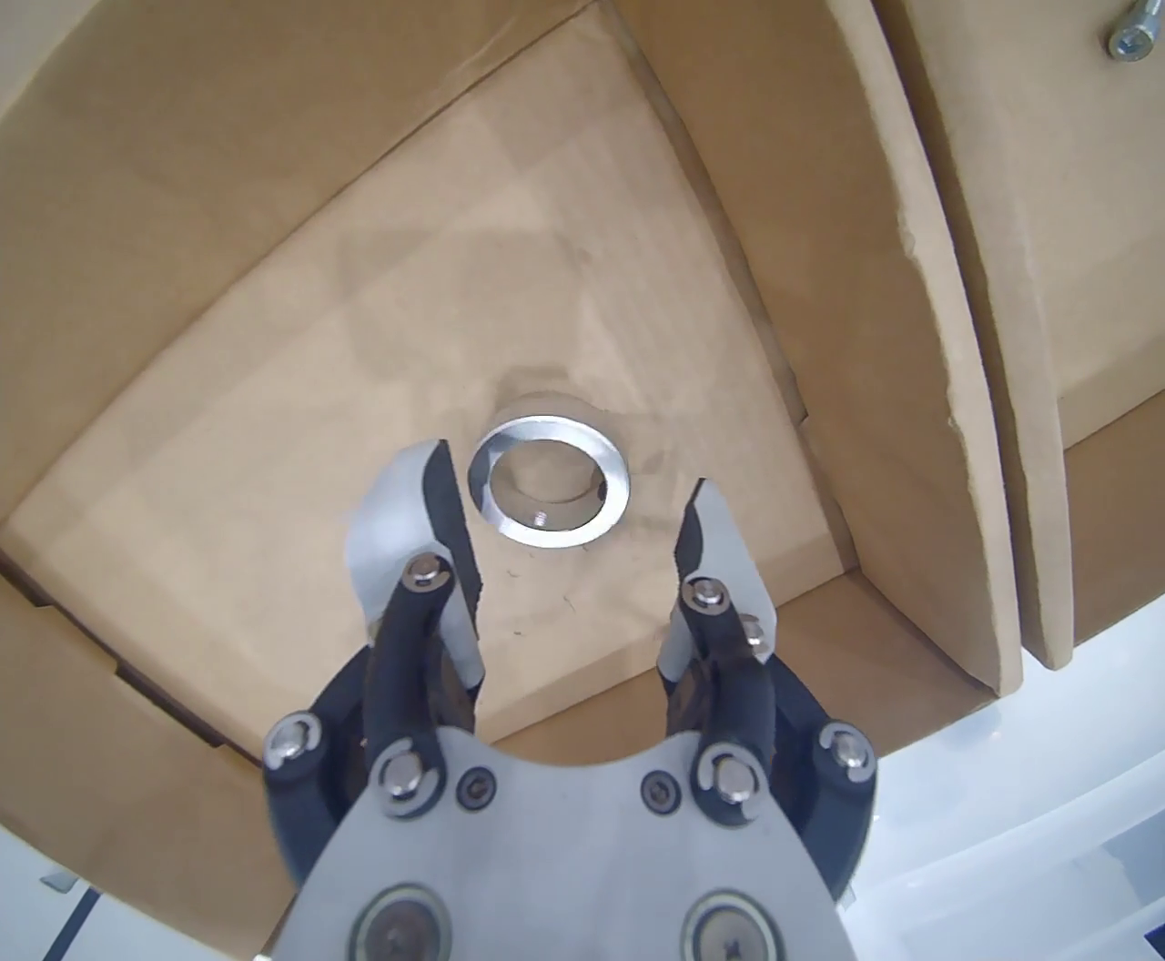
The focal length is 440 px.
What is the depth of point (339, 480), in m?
0.149
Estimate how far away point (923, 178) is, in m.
0.063
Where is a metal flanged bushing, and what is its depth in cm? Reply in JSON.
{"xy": [531, 521], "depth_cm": 13.9}
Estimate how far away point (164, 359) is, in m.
0.131
